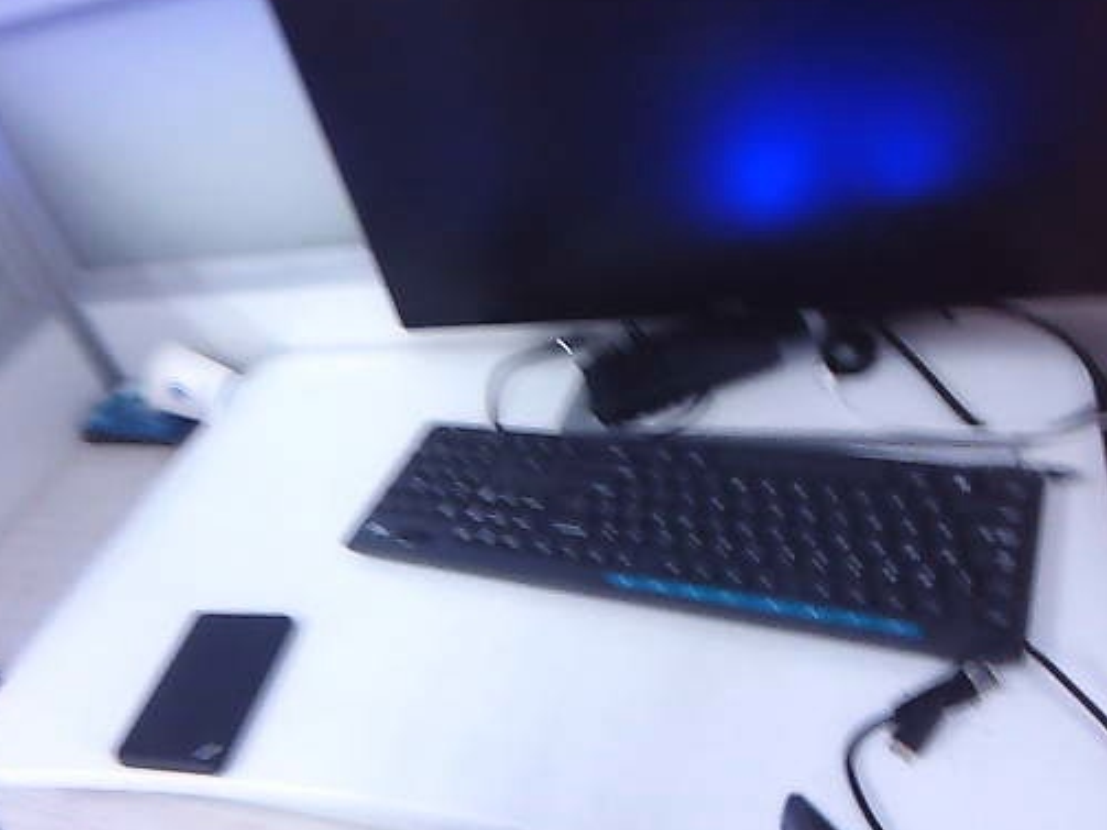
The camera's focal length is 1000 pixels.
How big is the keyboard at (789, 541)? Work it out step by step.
Physical size ≈ 42.8 cm
Opposite edges: (383, 496), (1032, 568)
Size in pixels = √((1032 − 383)² + (568 − 496)²) = 653 px
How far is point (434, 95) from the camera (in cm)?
66.5
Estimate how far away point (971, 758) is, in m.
0.493
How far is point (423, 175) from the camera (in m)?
0.713
